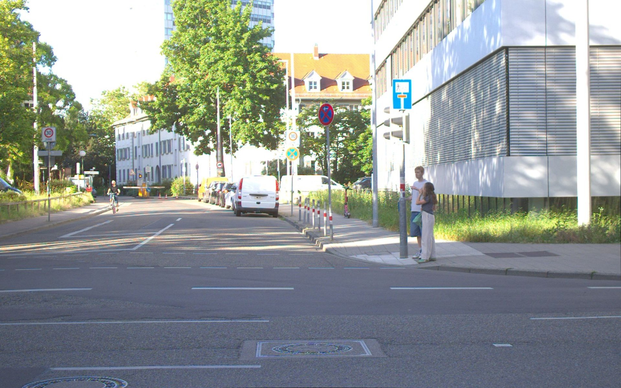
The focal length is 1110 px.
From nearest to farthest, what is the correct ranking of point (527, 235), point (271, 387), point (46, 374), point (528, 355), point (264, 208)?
point (271, 387)
point (46, 374)
point (528, 355)
point (527, 235)
point (264, 208)

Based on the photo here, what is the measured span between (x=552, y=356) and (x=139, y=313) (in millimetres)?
5384

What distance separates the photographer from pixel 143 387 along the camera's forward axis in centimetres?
824

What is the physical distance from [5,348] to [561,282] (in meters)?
10.2

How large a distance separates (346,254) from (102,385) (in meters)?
16.4

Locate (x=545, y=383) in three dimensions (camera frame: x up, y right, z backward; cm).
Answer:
(-144, 177, -831)

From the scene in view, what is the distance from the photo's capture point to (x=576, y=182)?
3137cm

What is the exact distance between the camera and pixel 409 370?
893 centimetres

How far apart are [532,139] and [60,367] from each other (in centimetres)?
2389

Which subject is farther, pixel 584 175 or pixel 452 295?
pixel 584 175

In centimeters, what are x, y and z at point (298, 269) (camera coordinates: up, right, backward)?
(-146, -19, -2062)

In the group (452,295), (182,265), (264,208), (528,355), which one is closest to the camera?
(528,355)

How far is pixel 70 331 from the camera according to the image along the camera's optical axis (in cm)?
1163

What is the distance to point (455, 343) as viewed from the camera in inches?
412

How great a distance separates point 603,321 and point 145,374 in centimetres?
556

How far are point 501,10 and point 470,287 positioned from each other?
17.7 metres

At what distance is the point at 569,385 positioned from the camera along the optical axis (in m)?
8.24

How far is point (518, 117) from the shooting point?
103 feet

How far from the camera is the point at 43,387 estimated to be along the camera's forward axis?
27.2 feet

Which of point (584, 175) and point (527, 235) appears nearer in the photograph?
point (527, 235)

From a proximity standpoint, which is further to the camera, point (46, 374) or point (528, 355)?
point (528, 355)

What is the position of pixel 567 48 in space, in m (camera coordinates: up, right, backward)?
(4.00, 7.35, -31.44)

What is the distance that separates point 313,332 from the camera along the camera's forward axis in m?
11.5
